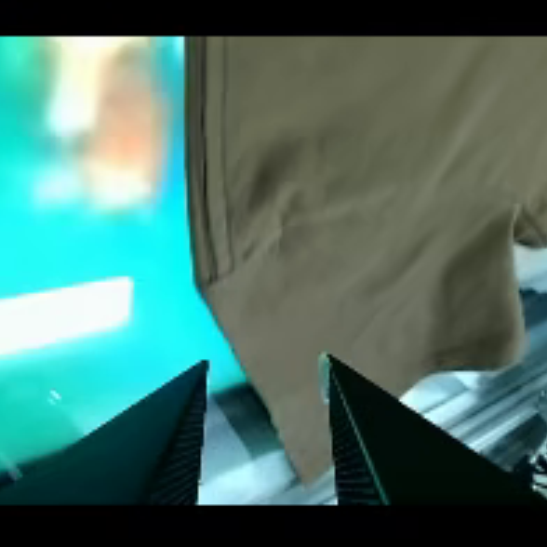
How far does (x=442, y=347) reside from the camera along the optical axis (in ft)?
1.209

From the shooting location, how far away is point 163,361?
0.766 feet

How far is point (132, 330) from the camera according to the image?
0.213 metres

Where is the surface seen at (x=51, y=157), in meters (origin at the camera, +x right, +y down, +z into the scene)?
(-0.052, -0.027, 0.157)

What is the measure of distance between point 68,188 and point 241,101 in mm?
49

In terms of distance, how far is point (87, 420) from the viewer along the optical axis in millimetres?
225

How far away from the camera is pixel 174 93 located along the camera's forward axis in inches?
6.62

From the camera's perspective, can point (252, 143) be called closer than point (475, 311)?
Yes

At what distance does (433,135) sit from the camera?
9.52 inches

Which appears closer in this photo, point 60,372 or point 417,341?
point 60,372

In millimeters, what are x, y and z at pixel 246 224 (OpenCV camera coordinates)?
(-8, -15, 206)

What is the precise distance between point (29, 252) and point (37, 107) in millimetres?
40

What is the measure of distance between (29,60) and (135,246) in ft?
0.214

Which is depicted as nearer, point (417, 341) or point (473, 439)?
point (417, 341)

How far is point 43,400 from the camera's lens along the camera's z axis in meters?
0.206

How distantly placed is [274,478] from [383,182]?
0.609ft

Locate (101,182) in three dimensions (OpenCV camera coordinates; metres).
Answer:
(-0.044, -0.023, 0.171)

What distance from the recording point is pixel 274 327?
25.8cm

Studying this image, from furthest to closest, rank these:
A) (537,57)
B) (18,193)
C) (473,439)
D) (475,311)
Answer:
(473,439)
(475,311)
(537,57)
(18,193)

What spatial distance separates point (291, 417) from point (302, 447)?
0.034 metres

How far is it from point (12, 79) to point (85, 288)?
67 millimetres

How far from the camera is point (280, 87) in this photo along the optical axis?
0.584 feet

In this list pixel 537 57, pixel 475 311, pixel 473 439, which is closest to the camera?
pixel 537 57
